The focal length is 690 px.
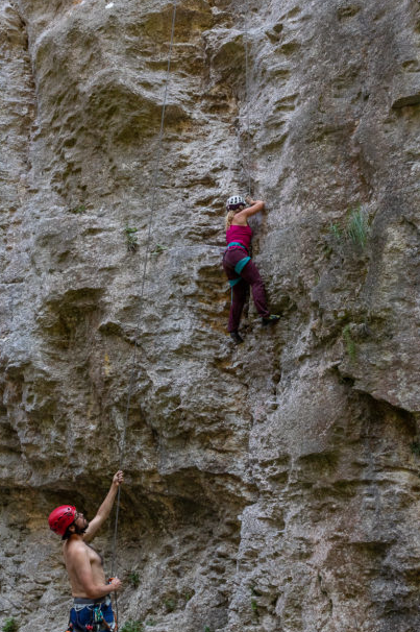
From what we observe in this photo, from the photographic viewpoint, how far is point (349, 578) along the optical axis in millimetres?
5137

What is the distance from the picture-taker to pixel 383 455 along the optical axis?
206 inches

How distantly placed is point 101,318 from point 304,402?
250 centimetres

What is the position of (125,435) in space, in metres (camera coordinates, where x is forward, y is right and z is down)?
(6.88, -0.85, 1.20)

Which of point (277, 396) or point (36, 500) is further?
point (36, 500)

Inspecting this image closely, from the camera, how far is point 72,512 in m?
5.04

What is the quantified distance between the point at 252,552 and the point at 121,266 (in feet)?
10.4

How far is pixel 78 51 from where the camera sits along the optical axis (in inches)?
321

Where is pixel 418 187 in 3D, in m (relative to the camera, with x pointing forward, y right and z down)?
(5.35, 1.59, -0.98)

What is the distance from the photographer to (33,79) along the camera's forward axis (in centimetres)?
931

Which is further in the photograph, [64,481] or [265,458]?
[64,481]

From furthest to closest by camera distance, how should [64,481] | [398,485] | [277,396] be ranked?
[64,481] → [277,396] → [398,485]

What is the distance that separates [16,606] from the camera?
7.51m

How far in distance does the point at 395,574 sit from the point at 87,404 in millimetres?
3663

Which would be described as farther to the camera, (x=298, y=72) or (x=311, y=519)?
(x=298, y=72)

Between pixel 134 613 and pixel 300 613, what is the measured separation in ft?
6.61

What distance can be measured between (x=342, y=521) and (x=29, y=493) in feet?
13.4

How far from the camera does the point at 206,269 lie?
6.91 metres

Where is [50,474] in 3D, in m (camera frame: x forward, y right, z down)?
(7.46, -1.74, 1.73)

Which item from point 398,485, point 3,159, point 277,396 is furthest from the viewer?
point 3,159

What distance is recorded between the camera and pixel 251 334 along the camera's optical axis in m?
6.53

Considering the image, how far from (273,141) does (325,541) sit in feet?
12.5

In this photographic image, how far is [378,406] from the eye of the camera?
531 centimetres
